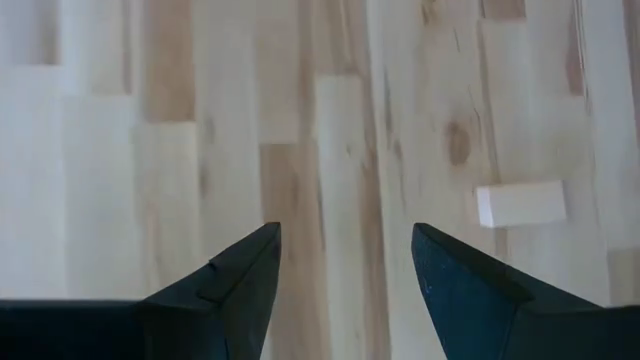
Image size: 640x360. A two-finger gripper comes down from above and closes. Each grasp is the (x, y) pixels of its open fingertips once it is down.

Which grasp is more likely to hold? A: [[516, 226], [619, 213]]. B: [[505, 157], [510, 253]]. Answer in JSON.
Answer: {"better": "B", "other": "finger_hits_object"}

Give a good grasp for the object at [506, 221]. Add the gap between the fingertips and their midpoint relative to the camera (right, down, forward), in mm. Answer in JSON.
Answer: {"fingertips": [[512, 170], [520, 236]], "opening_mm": 52, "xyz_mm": [151, 16, 250]}

